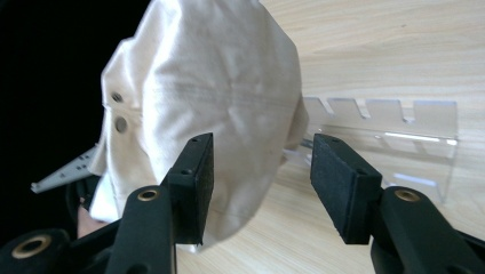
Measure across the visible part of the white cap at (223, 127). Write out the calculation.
Actual size ≈ 18.8 cm
Opposite edges: (104, 107), (299, 140)
Size in the image = sqrt((299 - 104)^2 + (140 - 107)^2) = 198 px
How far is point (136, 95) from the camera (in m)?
0.21
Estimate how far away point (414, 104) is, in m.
0.20
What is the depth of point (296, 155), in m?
0.33
